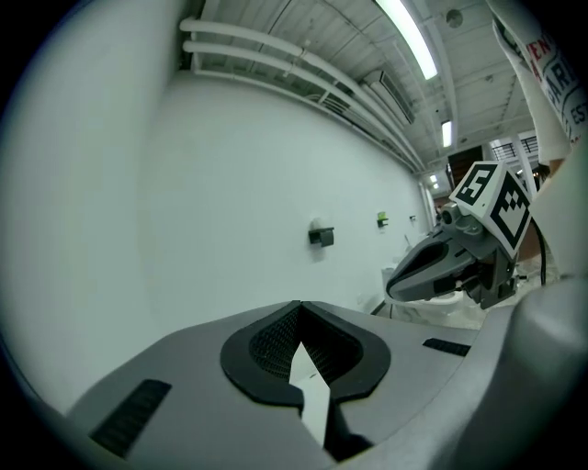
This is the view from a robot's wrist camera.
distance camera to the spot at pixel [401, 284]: 0.4 feet
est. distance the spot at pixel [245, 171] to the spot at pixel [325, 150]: 3.1 feet
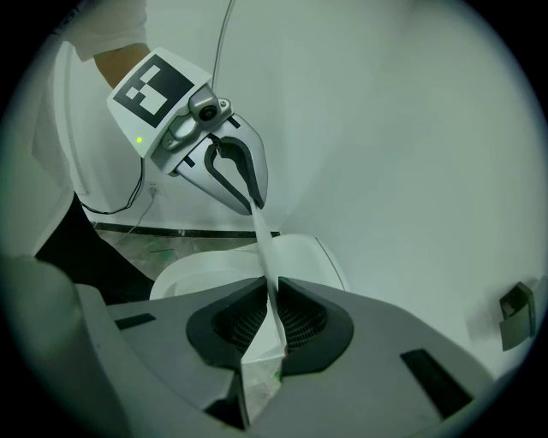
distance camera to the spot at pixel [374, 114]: 1.5 feet
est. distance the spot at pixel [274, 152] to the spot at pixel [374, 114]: 1.9 feet
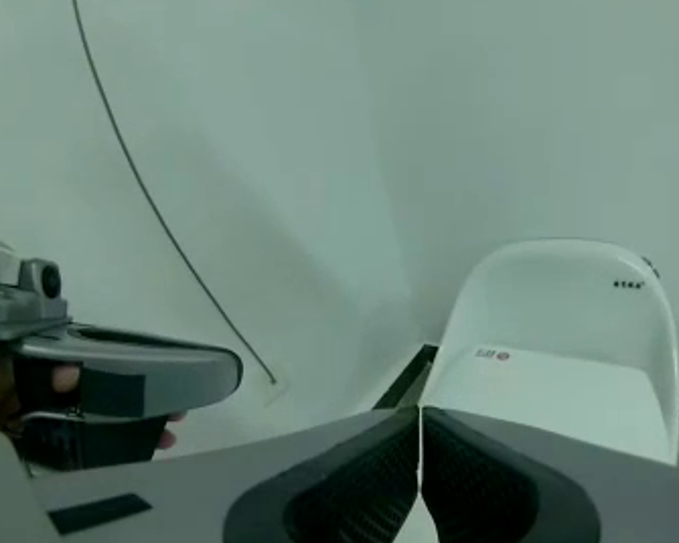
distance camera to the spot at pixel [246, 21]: 2.0 feet
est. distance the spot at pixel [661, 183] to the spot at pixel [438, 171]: 2.0 feet
